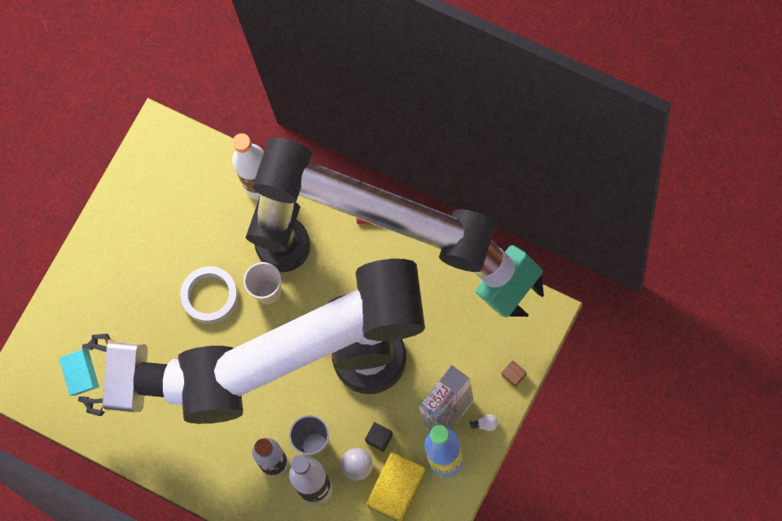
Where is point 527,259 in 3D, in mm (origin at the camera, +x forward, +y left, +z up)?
(3440, -233, 2)

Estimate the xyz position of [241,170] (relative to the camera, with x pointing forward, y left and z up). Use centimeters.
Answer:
(357.6, 26.6, 16.0)

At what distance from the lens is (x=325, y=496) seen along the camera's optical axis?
3.50m

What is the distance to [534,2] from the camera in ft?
15.49

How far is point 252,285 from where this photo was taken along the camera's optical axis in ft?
11.91

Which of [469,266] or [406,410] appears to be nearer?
[469,266]

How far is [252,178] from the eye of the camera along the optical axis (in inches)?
141.75

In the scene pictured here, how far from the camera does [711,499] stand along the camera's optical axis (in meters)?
4.35

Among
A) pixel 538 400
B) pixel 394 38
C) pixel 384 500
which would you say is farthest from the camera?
pixel 538 400

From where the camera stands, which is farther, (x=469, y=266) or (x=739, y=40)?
(x=739, y=40)

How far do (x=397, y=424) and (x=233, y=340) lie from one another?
0.34 metres

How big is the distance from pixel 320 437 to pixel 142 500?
39.30 inches

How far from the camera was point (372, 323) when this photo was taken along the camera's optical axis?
3215 millimetres

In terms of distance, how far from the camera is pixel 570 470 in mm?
4394

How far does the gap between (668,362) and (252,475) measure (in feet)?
4.07

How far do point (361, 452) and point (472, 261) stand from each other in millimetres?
425

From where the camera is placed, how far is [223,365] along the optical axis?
3.33m
